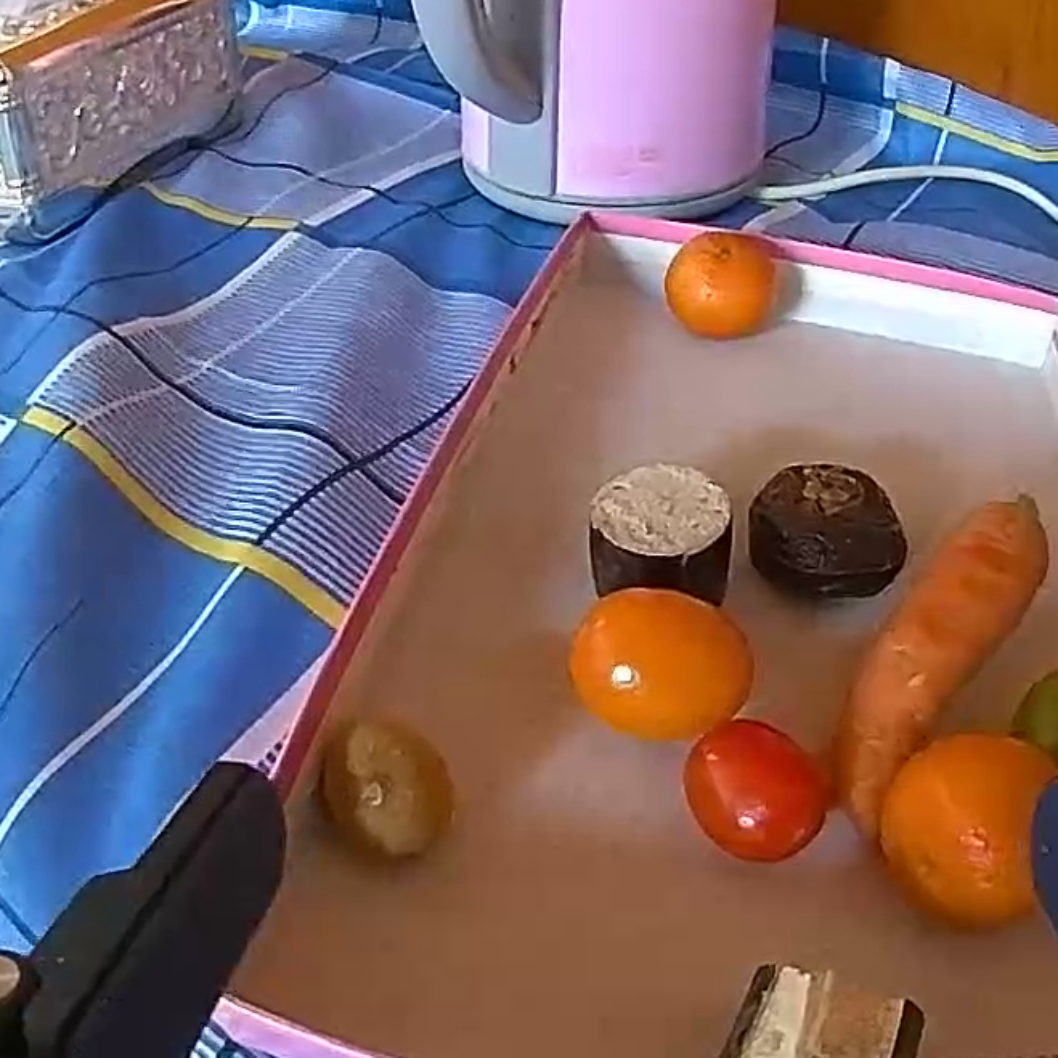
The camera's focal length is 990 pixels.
Do you know how wide the red tomato is (m)? No need to be exact. -> 0.03
Give an estimate of the distance between the red tomato at x=756, y=789 and the pink-rimmed cardboard tray at x=551, y=970. Measure in m. No need to be exact. -> 0.05
